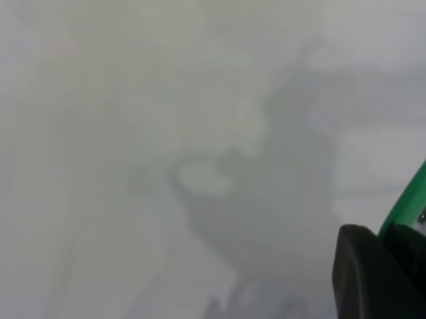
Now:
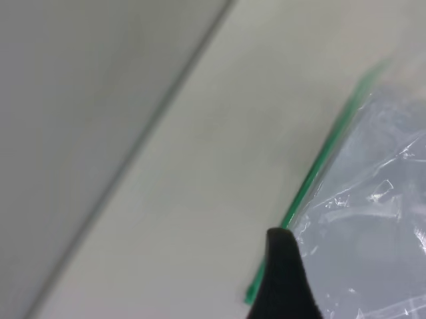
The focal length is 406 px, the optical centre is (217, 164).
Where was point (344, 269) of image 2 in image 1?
out of view
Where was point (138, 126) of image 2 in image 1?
out of view
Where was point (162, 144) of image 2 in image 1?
out of view
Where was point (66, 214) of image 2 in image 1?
out of view
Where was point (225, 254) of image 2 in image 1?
out of view
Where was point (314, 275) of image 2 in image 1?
out of view
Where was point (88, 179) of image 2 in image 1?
out of view
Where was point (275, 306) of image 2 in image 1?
on the gripper
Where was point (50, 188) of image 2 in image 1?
out of view
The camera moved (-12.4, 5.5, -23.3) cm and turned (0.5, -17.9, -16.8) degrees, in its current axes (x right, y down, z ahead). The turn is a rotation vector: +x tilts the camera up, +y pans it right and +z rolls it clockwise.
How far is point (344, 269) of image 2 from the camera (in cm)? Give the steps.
Same point in image 1: out of view, so can't triangulate
Depth by eye ≈ 45.1 cm
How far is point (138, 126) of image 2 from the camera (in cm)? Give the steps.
Same point in image 1: out of view, so can't triangulate
Depth by eye ≈ 53.7 cm
